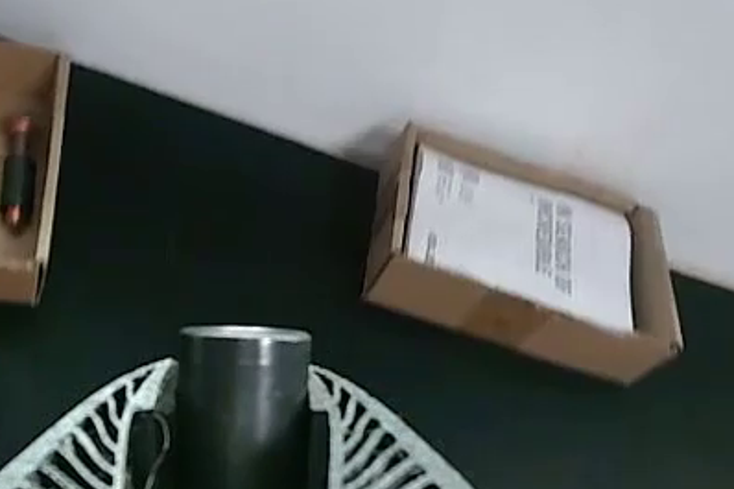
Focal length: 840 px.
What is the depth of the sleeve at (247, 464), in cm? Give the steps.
Physical size ≈ 2.0 cm
Edges: (171, 459), (309, 469)
Size in pixels = √((309 - 171)² + (469 - 459)²) = 138 px
Depth = focal length × physical size / size in pixels = 840 × 2.0 / 138 = 12.2 cm
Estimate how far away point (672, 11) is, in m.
0.479
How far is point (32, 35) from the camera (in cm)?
55.9
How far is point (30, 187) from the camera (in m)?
0.495
